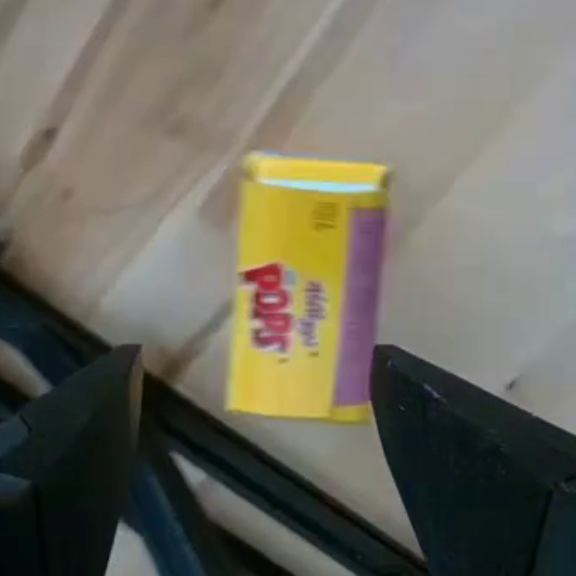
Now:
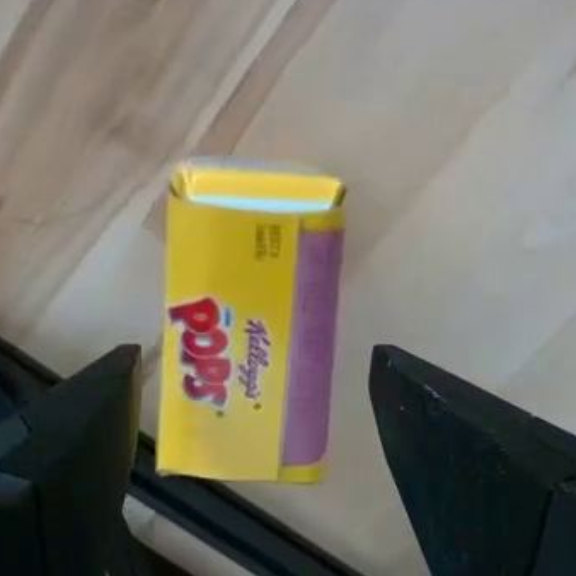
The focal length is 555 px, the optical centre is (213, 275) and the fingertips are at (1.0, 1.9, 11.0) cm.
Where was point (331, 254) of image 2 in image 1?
[378, 227]
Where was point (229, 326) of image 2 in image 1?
[292, 286]
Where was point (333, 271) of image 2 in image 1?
[379, 242]
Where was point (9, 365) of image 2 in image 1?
[78, 339]
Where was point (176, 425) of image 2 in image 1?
[245, 370]
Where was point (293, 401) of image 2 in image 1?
[345, 350]
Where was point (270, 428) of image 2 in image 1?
[325, 373]
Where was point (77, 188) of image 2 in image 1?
[139, 180]
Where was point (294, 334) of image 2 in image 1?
[346, 294]
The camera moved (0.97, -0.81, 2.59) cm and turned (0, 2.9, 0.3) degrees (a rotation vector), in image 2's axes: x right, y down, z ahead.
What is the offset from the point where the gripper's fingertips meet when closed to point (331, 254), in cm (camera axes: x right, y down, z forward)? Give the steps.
In image 1: (378, 227)
Lens distortion: small
Corrected for the turn = (378, 227) rotated by (0, -2.9, -0.3) degrees = (348, 227)
Parallax in y = 227 − 254 = -27 px
Pixels from centre = 227 − 275 = -48 px
Depth = (focal length × move down − pixels from centre × move ahead) ÷ parallax = (555 × (-0.81) − (-48) × 2.59) ÷ (-27) = (-449.55 − (-124.32)) ÷ (-27) = -325.23 ÷ (-27) = 12.0 cm
Right of the camera = (x − centre x) × depth ÷ focal length = (331 − 213) × 12.0 ÷ 555 = 2.6 cm
Down from the camera = (y − centre y) × depth ÷ focal length = (254 − 275) × 12.0 ÷ 555 = -0.5 cm
From the fingertips = (right, down, depth) − fingertips = (2.6, -0.5, 12.0) − (1.0, 1.9, 11.0) = (1.6, -2.4, 1.0) cm
Would the fingertips close on that exact spot? no
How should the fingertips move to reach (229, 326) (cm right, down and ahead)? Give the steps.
In image 1: (292, 286)
Lens distortion: small
Corrected for the turn = (292, 286) rotated by (0, -2.9, -0.3) degrees = (264, 286)
Parallax in y = 286 − 326 = -40 px
Pixels from centre = 286 − 275 = 11 px
Depth = (focal length × move down − pixels from centre × move ahead) ÷ parallax = (555 × (-0.81) − 11 × 2.59) ÷ (-40) = (-449.55 − 28.49) ÷ (-40) = -478.04 ÷ (-40) = 12.0 cm
Right of the camera = (x − centre x) × depth ÷ focal length = (229 − 213) × 12.0 ÷ 555 = 0.3 cm
Down from the camera = (y − centre y) × depth ÷ focal length = (326 − 275) × 12.0 ÷ 555 = 1.1 cm
From the fingertips = (right, down, depth) − fingertips = (0.3, 1.1, 12.0) − (1.0, 1.9, 11.0) = (-0.7, -0.8, 1.0) cm
Would the fingertips close on that exact spot? maybe
